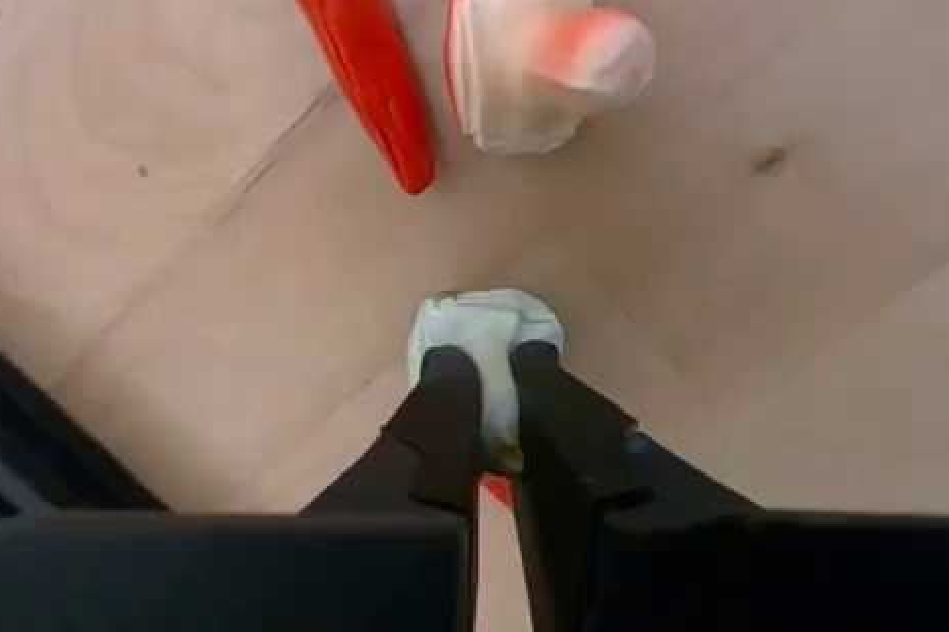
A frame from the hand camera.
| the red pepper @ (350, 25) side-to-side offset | 2.3 centimetres left. |
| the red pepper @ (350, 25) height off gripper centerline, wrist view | 5.7 centimetres up. |
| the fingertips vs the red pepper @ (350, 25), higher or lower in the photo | Lower. |
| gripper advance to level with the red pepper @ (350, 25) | 1.5 centimetres. |
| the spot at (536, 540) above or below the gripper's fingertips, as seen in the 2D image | Below. |
